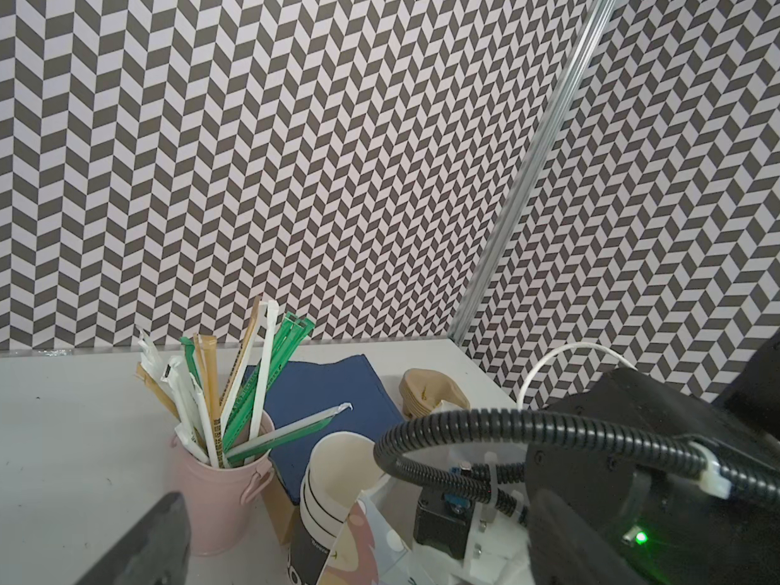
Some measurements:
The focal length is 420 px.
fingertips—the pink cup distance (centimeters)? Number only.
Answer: 35.5
